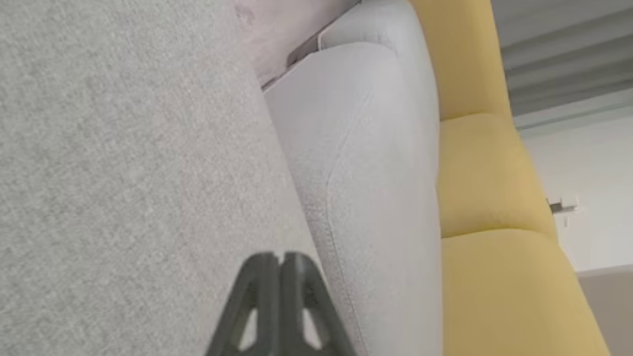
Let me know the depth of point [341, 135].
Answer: Around 80 cm.
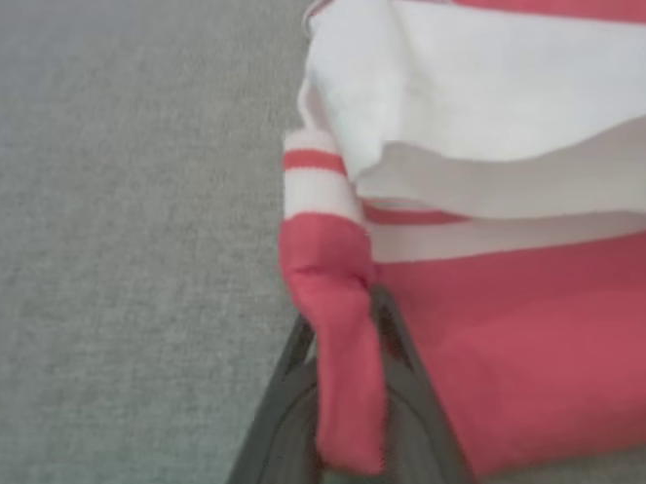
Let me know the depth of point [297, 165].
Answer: Around 9 cm.
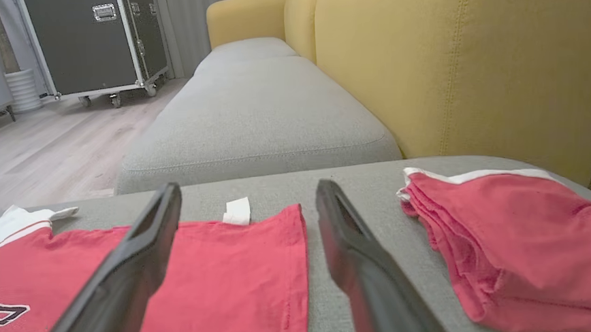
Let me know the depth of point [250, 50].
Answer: Around 191 cm.
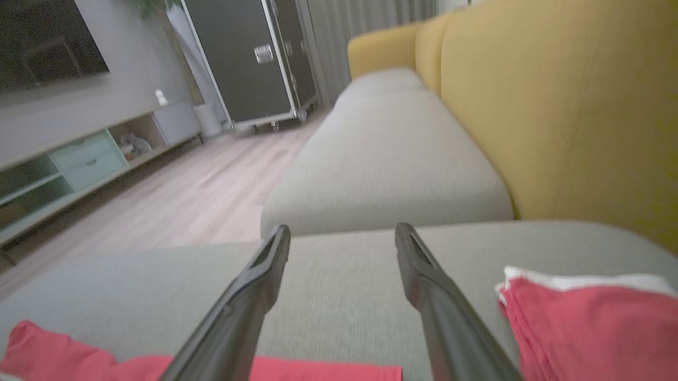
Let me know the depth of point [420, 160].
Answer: Around 62 cm.
